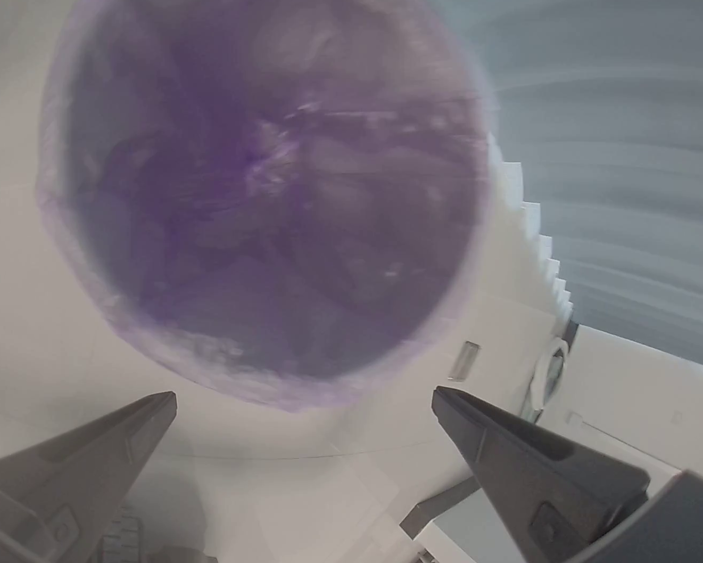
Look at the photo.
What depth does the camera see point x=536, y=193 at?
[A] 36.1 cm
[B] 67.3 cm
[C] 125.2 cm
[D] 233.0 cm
B
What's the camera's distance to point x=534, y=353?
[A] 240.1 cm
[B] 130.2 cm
B
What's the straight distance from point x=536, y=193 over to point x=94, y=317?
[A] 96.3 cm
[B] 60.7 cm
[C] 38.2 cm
A
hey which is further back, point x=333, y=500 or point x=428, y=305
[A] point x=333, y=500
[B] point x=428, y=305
A
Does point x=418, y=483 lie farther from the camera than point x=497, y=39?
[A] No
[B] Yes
B
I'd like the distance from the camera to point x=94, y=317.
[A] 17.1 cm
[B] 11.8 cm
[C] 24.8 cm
C
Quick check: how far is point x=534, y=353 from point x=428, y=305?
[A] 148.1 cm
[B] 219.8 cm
A
